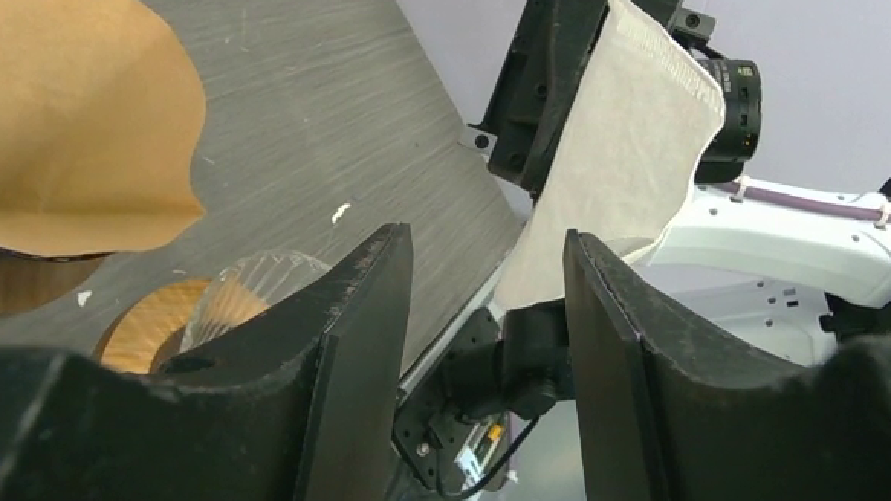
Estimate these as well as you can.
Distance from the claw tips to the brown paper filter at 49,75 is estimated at 0.197 meters.
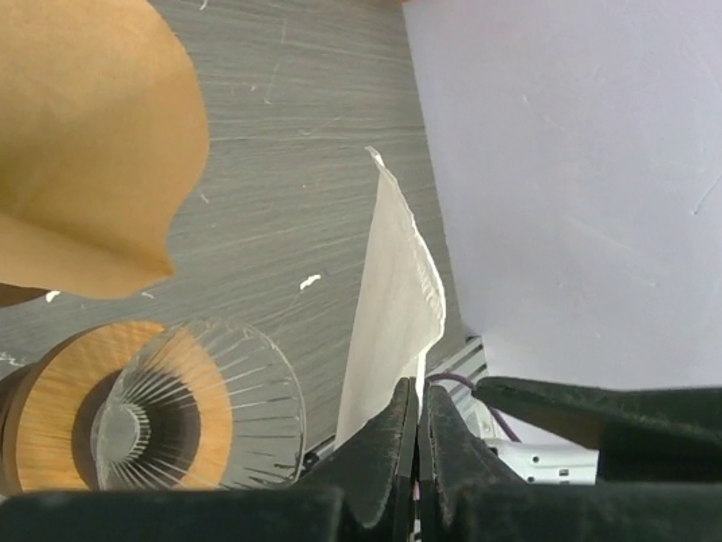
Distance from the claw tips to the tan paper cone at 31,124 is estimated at 0.178 meters.
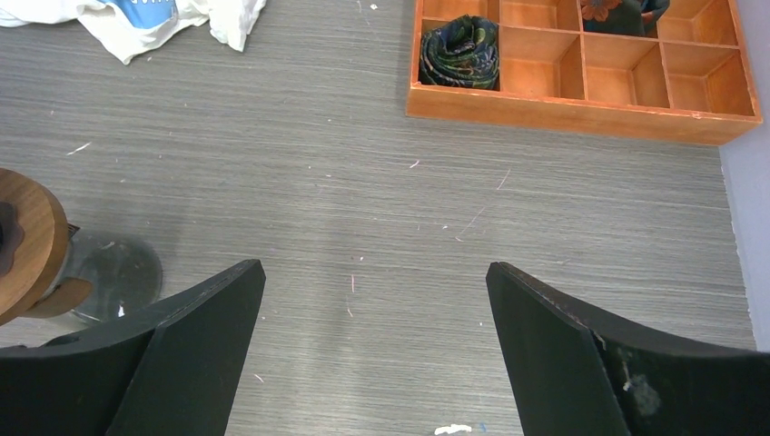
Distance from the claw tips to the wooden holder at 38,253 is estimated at 0.205 meters.
